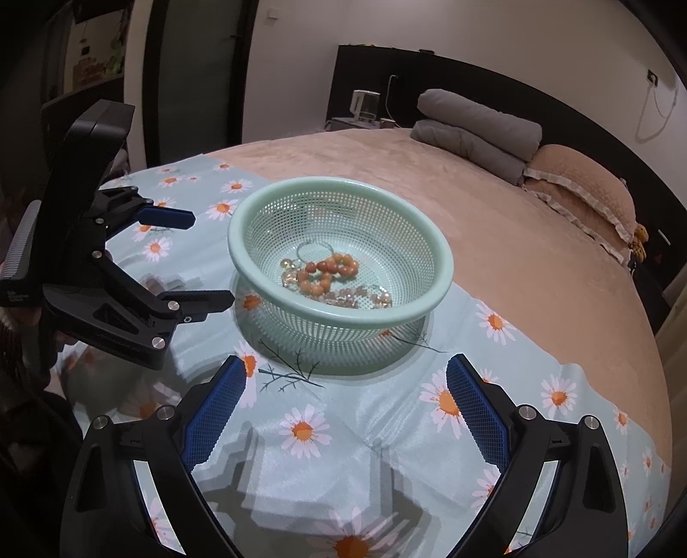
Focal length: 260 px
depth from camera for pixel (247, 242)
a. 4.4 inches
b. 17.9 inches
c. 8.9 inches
c.
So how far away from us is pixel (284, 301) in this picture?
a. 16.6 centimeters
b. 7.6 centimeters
a.
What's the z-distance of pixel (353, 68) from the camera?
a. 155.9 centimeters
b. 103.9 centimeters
a.
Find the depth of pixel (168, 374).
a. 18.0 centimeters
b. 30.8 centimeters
a.
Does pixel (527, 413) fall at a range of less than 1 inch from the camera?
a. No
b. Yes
a.
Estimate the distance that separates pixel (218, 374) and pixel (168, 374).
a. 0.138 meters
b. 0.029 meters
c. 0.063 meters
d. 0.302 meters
a.
